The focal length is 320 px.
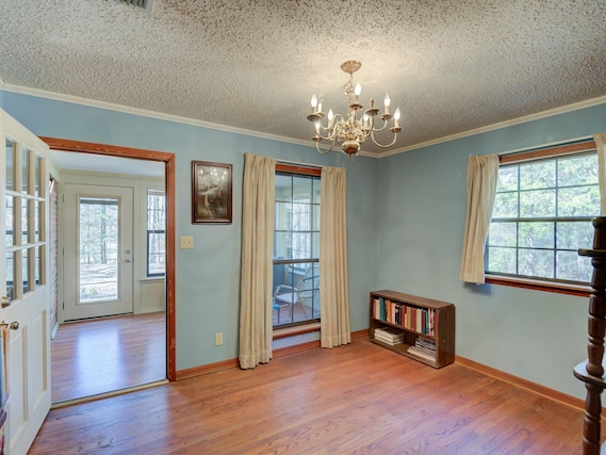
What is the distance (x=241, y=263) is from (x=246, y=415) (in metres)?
1.37

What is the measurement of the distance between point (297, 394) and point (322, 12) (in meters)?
2.68

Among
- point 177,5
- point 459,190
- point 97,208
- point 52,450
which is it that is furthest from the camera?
point 97,208

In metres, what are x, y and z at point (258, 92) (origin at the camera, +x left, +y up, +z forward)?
(0.33, 1.00, 2.36)

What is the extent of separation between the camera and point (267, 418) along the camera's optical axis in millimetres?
2337

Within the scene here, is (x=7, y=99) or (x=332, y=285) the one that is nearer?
(x=7, y=99)

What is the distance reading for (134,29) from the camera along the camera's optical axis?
1577mm

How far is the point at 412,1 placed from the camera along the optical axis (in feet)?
4.61

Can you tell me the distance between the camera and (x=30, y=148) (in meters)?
1.94

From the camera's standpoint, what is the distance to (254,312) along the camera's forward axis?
3.22m

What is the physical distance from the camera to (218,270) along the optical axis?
3.13 metres

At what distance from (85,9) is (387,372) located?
348 centimetres

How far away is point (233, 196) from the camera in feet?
10.5

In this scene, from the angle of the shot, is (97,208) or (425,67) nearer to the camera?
(425,67)

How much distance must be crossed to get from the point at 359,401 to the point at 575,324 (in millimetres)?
1815

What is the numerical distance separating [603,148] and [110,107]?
3.82m

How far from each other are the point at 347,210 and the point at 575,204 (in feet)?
7.05

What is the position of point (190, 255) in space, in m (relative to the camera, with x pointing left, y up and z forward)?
(1.06, -0.26, 2.97)

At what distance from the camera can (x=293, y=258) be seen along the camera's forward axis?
147 inches

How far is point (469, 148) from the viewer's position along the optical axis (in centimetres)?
333

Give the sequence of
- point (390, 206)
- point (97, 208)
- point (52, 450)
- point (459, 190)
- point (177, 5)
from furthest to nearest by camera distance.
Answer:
1. point (97, 208)
2. point (390, 206)
3. point (459, 190)
4. point (52, 450)
5. point (177, 5)

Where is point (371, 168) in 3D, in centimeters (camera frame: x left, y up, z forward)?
(-90, 78, 429)

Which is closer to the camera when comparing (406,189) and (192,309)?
(192,309)
